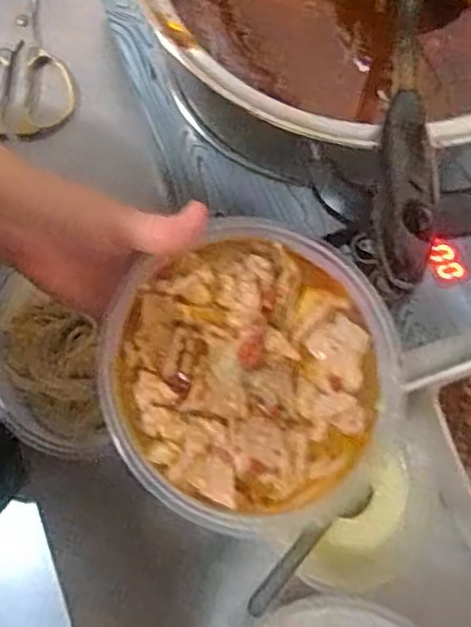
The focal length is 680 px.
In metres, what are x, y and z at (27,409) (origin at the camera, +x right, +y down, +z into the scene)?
(-0.137, 0.061, 0.454)

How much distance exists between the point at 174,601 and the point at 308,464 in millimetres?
204

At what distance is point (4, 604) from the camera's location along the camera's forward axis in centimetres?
115.0

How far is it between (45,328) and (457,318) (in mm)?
266

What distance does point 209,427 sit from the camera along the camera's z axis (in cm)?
34.6

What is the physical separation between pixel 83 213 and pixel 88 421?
16.2 centimetres

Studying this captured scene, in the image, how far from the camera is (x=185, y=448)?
34.2 cm

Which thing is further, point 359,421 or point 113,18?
point 113,18

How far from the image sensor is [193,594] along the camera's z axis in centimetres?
49.3

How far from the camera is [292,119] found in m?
0.328

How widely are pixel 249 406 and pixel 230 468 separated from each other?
0.098 ft

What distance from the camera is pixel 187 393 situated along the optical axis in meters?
0.344

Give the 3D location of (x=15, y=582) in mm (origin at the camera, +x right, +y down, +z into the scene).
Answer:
(-360, 421, 1171)

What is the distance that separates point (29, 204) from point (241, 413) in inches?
5.96

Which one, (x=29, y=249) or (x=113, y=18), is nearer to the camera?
(x=29, y=249)

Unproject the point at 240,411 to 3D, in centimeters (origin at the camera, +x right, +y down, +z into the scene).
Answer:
(0.1, 4.4, 34.9)

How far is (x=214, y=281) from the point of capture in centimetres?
35.4

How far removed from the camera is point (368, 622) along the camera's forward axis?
16.89 inches

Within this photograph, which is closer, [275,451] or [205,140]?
[275,451]

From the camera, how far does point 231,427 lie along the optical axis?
348 mm

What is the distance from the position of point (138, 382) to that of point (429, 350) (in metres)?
0.200
